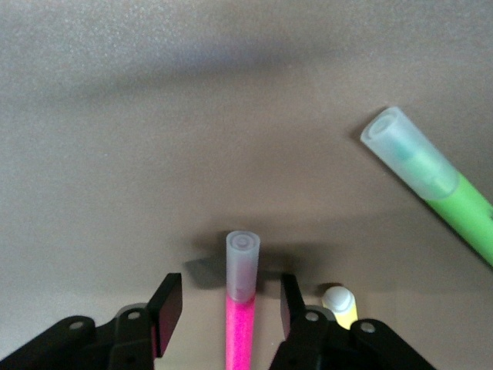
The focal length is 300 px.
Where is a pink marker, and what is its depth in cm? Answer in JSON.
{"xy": [242, 243], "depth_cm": 13.7}
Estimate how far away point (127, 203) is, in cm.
14.4
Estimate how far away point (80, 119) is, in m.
0.12
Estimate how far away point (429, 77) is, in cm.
9.9
